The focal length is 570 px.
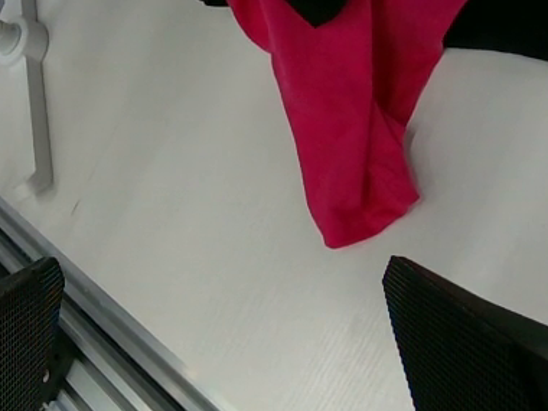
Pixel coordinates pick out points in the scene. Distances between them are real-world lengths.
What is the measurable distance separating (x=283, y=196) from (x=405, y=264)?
0.839ft

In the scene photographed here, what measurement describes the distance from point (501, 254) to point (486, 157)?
5.5 cm

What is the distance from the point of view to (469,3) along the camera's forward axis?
1.090 ft

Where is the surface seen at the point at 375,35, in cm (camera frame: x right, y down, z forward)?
(6.0, -10.1, 33.8)

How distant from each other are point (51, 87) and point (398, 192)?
393 millimetres

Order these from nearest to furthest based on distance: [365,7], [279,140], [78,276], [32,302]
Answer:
[32,302] < [365,7] < [279,140] < [78,276]

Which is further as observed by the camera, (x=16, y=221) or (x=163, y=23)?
(x=16, y=221)

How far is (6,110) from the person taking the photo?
1.953 ft

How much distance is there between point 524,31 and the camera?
32.3 centimetres

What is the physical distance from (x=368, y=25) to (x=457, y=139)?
0.085 m

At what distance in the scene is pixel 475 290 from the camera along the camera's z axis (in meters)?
0.318

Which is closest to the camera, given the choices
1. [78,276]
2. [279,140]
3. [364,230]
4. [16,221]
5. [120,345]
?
[364,230]

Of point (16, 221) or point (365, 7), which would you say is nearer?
point (365, 7)

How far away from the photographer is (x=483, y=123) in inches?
13.09

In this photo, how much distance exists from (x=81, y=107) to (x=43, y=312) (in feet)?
1.429

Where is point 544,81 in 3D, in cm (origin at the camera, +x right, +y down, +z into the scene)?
(14.8, -6.8, 32.0)

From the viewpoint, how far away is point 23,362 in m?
0.117

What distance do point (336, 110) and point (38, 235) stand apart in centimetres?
34.0

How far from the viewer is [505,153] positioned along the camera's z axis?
0.323m

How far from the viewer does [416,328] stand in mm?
129

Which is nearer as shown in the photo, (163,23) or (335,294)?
(335,294)

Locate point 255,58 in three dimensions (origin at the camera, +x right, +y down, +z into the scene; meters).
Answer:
(-0.014, -0.112, 0.428)

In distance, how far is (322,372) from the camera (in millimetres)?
353
